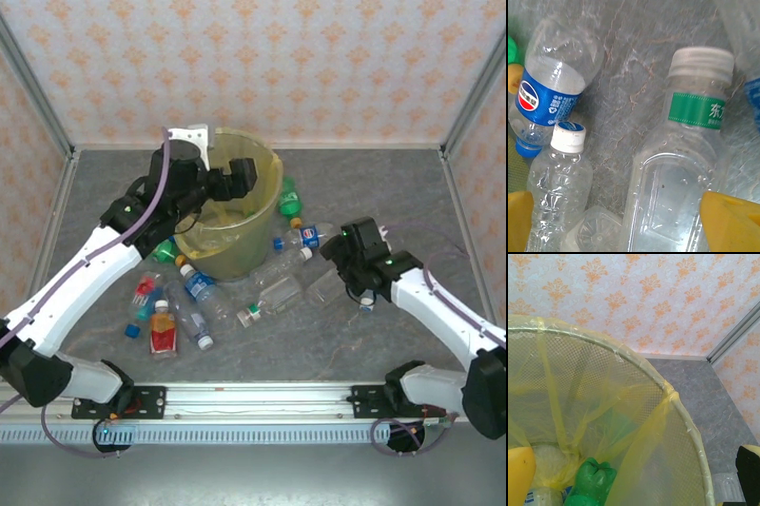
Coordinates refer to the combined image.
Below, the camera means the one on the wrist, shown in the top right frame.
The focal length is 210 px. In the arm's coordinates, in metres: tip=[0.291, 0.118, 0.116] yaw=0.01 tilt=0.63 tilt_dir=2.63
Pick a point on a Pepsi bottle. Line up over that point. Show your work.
Pepsi bottle: at (546, 89)
Spot straight below the gripper: (679, 149)
Gap right in the picture ≈ -0.096 m
Gap up in the picture ≈ 0.052 m
Picture right, in the arm's axes = (cos(yaw), sin(yaw)) = (cos(0.01), sin(0.01)) = (1.000, 0.010)
Picture up, in the arm's axes = (-sin(yaw), cos(yaw)) = (-0.010, 1.000)
Move = gap right * picture right + gap up * picture up = -0.096 * (1.000, 0.010) + 0.052 * (-0.010, 1.000) = (-0.097, 0.051) m
New position = tip + move = (0.291, 0.118) + (-0.097, 0.051) = (0.194, 0.169) m
Length of the move = sqrt((-0.097)^2 + 0.051^2) = 0.110 m
Already lined up (within 0.02 m)? 0.110 >= 0.02, so no
